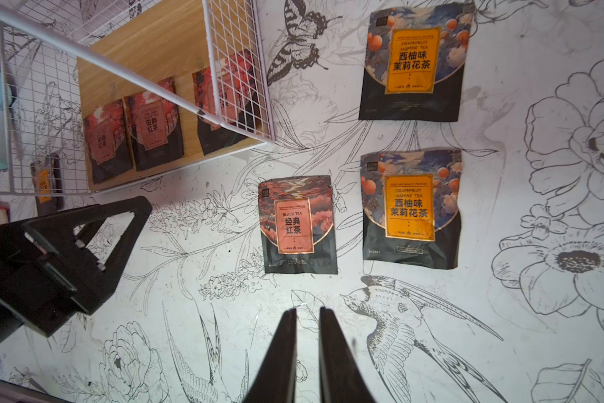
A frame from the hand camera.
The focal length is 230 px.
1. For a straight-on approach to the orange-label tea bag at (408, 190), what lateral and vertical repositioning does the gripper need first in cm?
8.3 cm to the right, 0.2 cm up
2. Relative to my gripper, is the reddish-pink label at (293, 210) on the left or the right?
left
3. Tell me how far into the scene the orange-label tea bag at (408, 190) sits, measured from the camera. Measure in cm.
19.4 cm
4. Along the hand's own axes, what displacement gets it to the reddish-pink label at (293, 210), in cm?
1.5 cm to the left, 3.2 cm down, 13.8 cm forward
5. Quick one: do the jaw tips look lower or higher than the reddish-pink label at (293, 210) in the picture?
lower
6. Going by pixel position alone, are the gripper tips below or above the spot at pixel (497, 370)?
above
